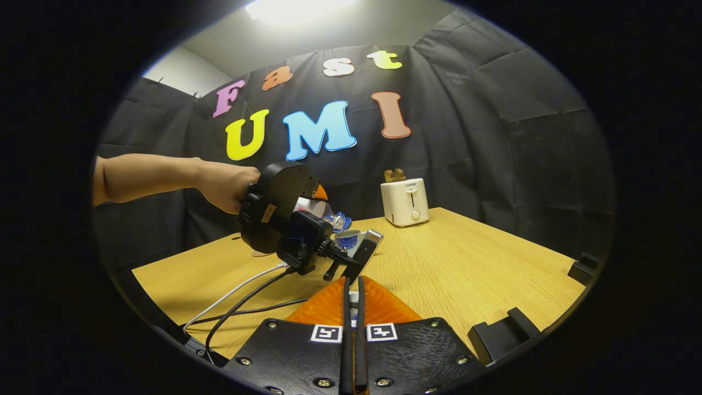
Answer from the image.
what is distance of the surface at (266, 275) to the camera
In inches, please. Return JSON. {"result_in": 12.6}
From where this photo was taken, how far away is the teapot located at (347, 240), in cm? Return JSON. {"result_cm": 35.0}
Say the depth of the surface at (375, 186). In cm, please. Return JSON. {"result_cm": 77.1}
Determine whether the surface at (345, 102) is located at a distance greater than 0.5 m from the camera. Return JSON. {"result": true}
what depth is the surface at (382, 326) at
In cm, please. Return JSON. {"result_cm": 6.3}
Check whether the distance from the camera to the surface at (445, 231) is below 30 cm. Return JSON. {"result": false}
